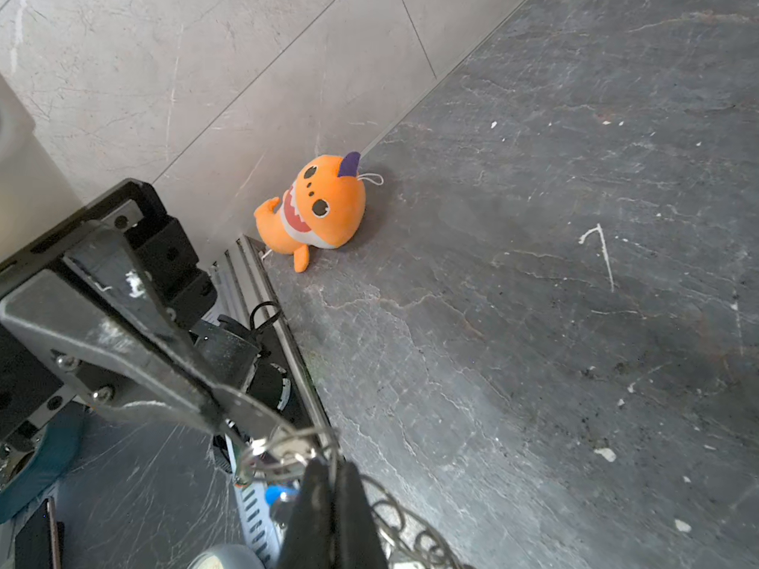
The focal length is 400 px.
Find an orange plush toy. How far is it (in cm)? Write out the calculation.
Position in the image: (318, 216)
Opposite edges: (296, 179), (349, 239)
Apparent size = √((349 − 296)² + (239 − 179)²) = 80 px
True size ≈ 10.4 cm
Distance = focal length × true size / apparent size = 400 × 10.4 / 80 = 52.0 cm
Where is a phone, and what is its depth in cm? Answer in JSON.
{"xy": [37, 542], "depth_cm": 57.1}
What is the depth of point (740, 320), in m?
0.298
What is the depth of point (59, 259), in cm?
15.1
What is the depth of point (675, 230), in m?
0.353
